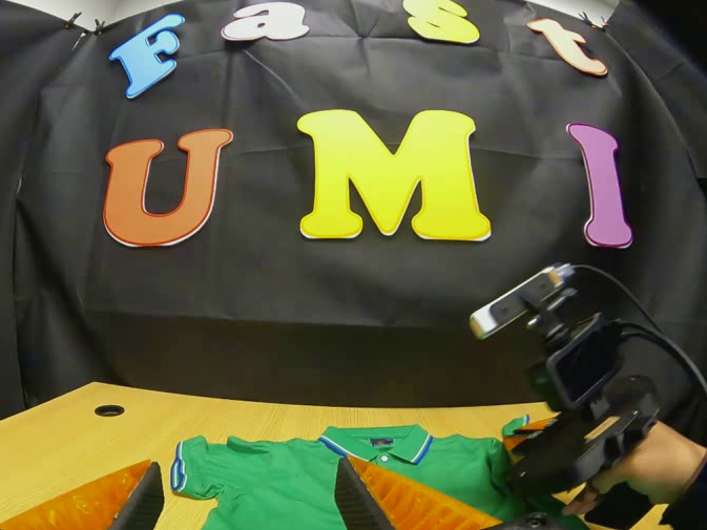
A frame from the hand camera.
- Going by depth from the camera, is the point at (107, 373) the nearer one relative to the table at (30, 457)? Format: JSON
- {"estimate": false}
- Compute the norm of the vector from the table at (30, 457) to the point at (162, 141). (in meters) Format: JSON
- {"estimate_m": 0.741}
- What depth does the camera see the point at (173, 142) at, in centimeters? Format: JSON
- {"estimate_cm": 63.1}
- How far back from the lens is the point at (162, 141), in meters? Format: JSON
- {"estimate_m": 0.626}
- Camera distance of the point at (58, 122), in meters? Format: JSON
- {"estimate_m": 0.549}
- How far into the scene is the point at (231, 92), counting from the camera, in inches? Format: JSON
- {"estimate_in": 26.1}
